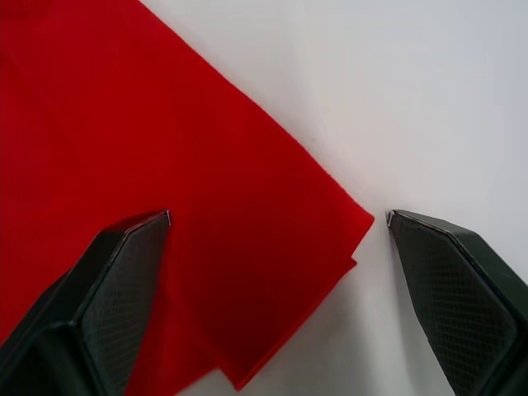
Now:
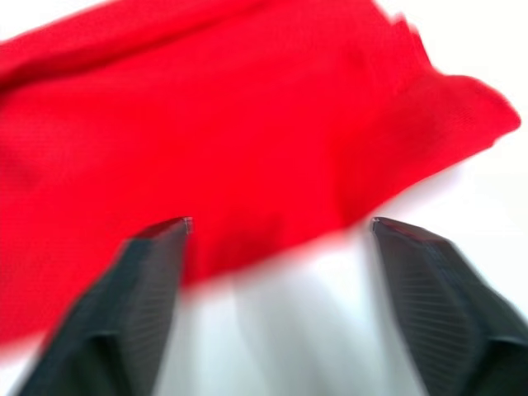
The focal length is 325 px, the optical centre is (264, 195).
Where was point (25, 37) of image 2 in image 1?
out of view
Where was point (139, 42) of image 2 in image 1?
out of view
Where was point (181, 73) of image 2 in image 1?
out of view
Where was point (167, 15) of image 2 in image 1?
out of view
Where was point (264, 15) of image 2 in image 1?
out of view
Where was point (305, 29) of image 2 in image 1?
out of view
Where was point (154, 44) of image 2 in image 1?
out of view
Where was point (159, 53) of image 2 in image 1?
out of view
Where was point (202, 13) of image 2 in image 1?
out of view
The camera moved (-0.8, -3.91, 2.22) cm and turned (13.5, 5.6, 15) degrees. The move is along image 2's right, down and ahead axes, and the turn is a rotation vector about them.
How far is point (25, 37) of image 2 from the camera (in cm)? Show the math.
Match in image 1: out of view, so can't triangulate
Depth ≈ 14.9 cm
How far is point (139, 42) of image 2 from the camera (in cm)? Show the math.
Match in image 1: out of view, so can't triangulate
Depth ≈ 14.7 cm
